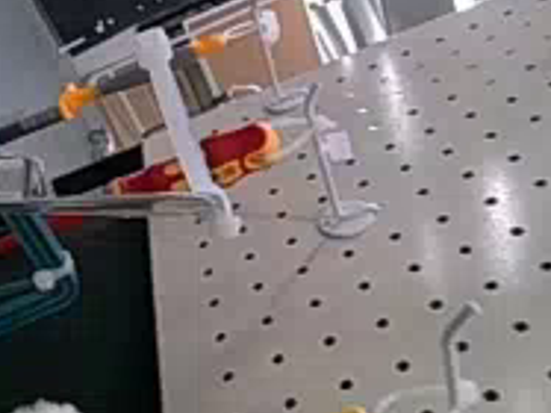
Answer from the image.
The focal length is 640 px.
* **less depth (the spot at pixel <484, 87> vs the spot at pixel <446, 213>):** the spot at pixel <446, 213>
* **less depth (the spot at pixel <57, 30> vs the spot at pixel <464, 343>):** the spot at pixel <464, 343>
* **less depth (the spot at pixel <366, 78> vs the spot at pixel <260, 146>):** the spot at pixel <260, 146>
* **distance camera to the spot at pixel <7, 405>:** 0.383 m
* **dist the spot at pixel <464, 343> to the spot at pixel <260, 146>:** 0.143 m
